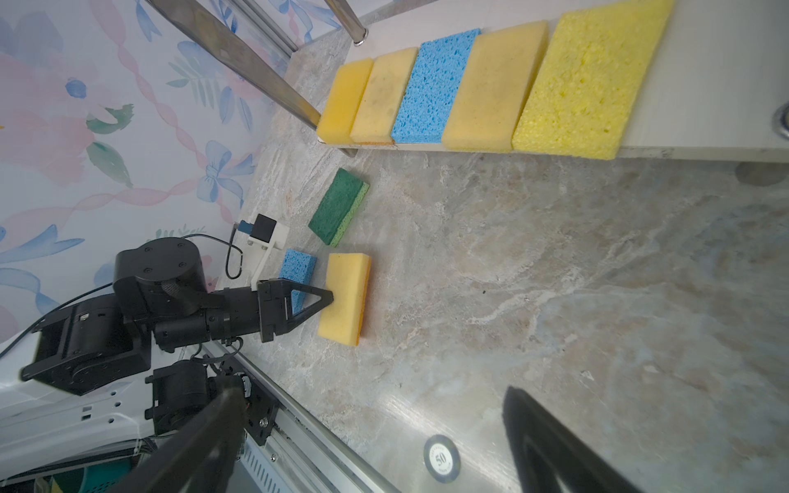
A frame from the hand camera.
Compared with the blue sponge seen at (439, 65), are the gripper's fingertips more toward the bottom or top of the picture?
bottom

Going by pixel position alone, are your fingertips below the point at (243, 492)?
no

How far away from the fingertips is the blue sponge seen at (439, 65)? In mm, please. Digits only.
348

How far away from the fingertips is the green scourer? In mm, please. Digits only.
392

